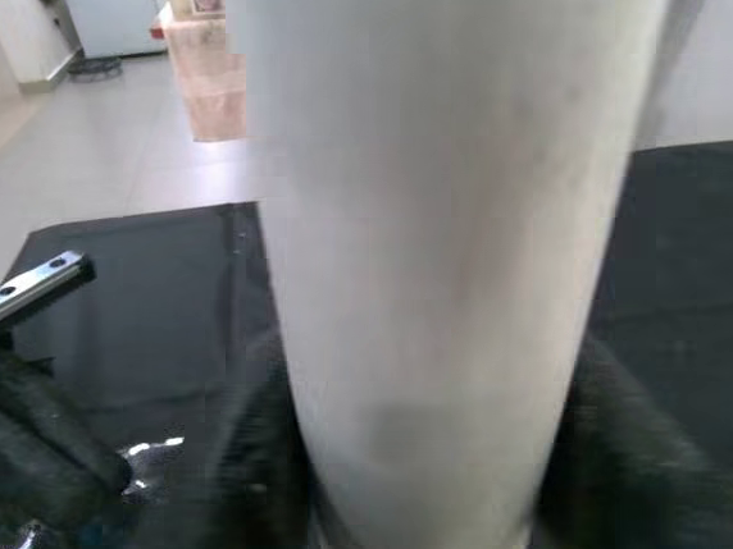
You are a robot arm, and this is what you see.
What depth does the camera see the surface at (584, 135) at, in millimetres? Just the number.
50

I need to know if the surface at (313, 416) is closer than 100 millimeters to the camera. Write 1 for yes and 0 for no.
1

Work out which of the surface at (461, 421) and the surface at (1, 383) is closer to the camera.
surface at (461, 421)

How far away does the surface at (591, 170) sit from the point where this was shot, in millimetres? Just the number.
52

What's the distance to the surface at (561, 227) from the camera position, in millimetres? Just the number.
54

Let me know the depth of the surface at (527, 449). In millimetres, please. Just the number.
61

